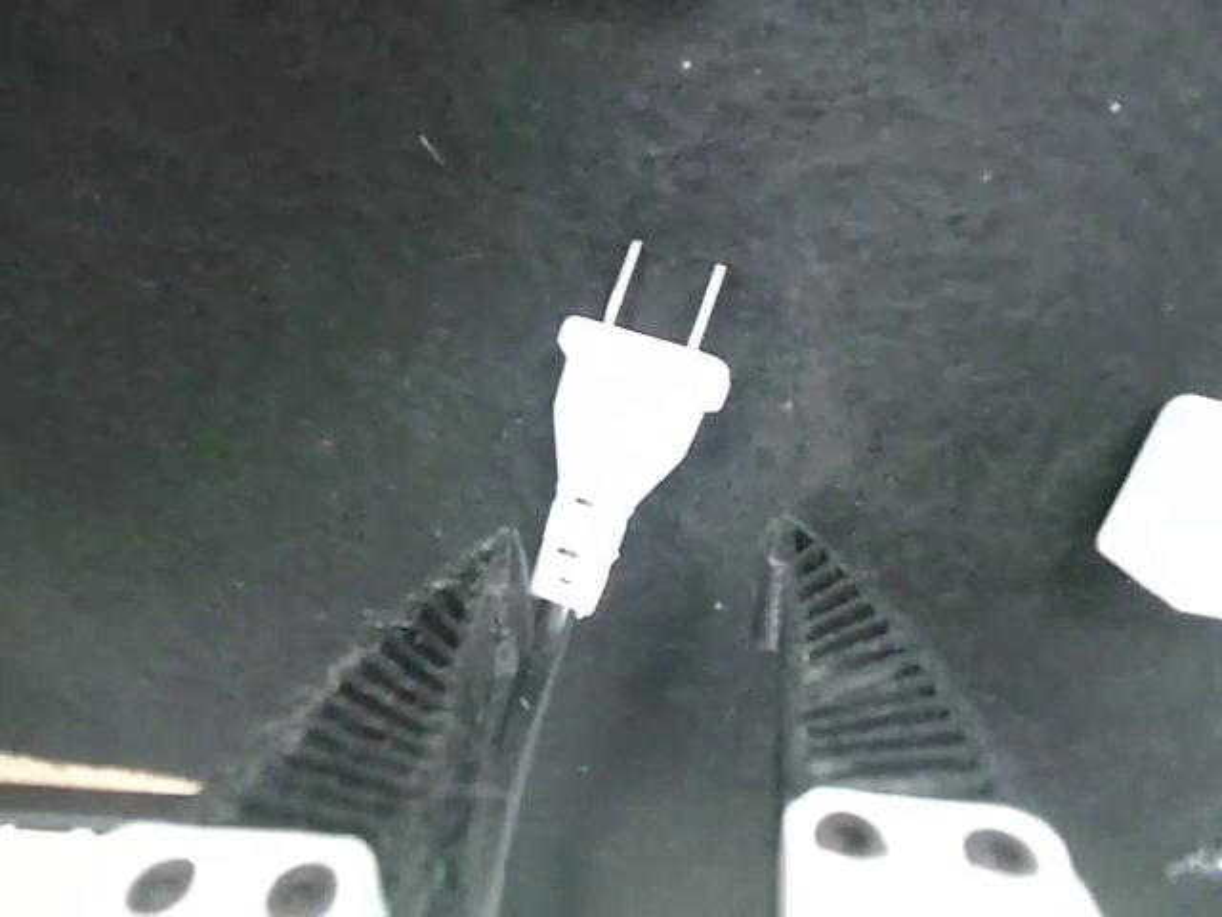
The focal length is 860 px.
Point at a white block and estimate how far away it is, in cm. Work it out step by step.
Location: (1169, 509)
Edge pixels: (1158, 415), (1158, 597)
Size in pixels = 597 − 415 = 182 px
Physical size ≈ 2.9 cm
Depth = focal length × physical size ÷ size in pixels = 860 × 2.9 ÷ 182 = 13.7 cm
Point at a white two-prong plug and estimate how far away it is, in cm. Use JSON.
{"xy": [627, 430], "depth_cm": 12.8}
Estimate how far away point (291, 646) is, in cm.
15.2
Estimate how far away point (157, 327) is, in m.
0.131
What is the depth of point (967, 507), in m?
0.147
